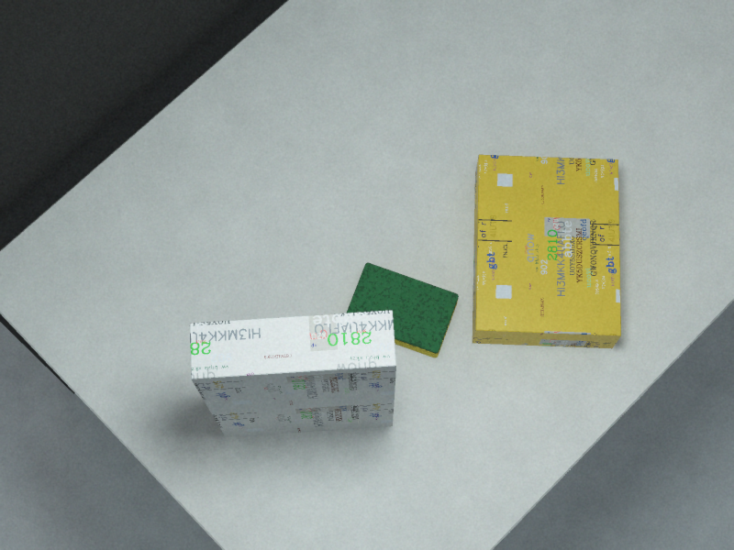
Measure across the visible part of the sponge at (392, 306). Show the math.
Real span ≈ 11.5 cm
Edges: (354, 293), (448, 326)
Apparent span = √((448 - 354)² + (326 - 293)²) = 100 px
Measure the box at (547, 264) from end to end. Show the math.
Real span ≈ 22.0 cm
Edges: (546, 346), (549, 157)
Apparent span = √((549 - 546)² + (346 - 157)²) = 189 px
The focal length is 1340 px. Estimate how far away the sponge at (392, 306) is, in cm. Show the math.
Depth = focal length × real span / apparent span = 1340 × 11.5 / 100 = 154.1 cm
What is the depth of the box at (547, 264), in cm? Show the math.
Depth = focal length × real span / apparent span = 1340 × 22.0 / 189 = 156.0 cm
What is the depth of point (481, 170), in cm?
154.7
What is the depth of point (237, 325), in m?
1.246
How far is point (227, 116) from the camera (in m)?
1.634
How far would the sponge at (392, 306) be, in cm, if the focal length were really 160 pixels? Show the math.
Depth = focal length × real span / apparent span = 160 × 11.5 / 100 = 18.4 cm
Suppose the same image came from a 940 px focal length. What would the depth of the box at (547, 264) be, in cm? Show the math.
Depth = focal length × real span / apparent span = 940 × 22.0 / 189 = 109.4 cm
